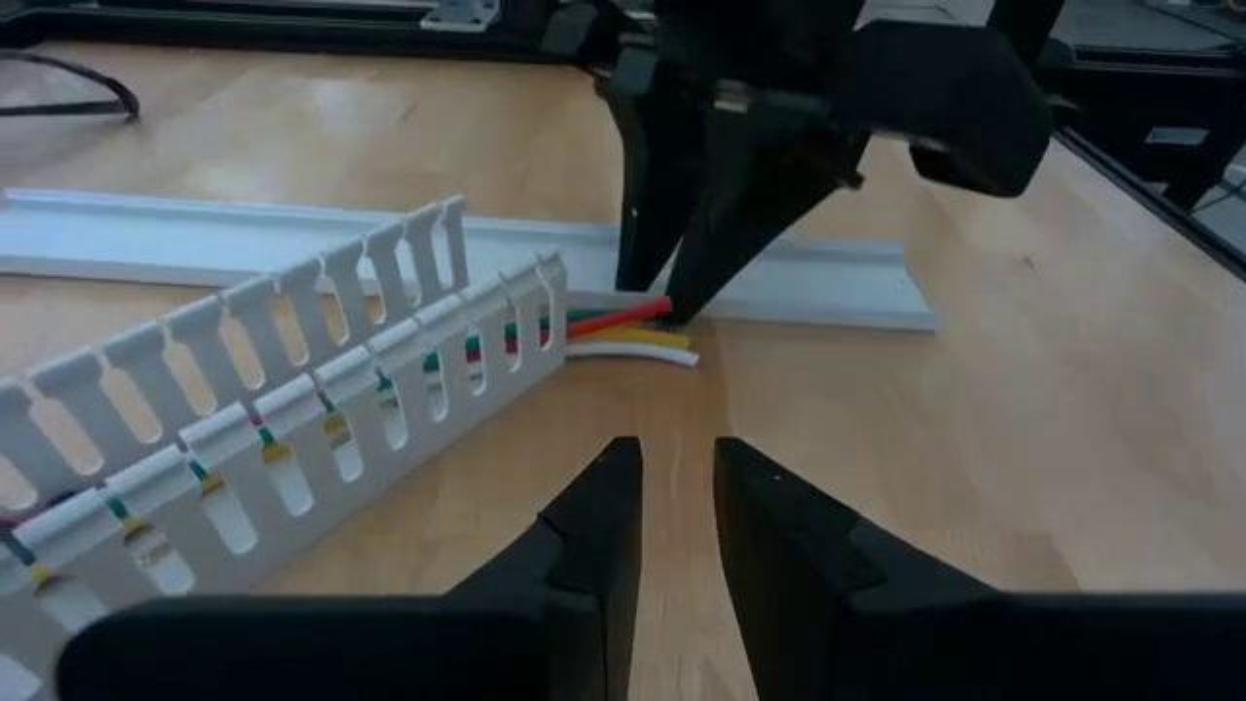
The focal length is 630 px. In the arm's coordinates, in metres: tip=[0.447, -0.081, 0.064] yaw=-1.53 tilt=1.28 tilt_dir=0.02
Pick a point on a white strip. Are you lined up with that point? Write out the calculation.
White strip: at (74, 234)
Spot straight below the gripper: (653, 650)
Error right in the picture ≈ -0.239 m
Error up in the picture ≈ 0.165 m
Picture right, in the arm's axes = (cos(yaw), sin(yaw)) = (cos(-1.53), sin(-1.53)) = (0.041, -0.999)
Picture up, in the arm's axes = (-sin(yaw), cos(yaw)) = (0.999, 0.041)
Move = error right × picture right + error up × picture up = -0.239 × (0.041, -0.999) + 0.165 × (0.999, 0.041) = (0.155, 0.246) m
Goal = tip + move = (0.447, -0.081) + (0.155, 0.246) = (0.602, 0.165) m
Distance to move = √(0.155² + 0.246²) = 0.291 m
Lined up (within 0.02 m)? 0.291 ≥ 0.02, so no
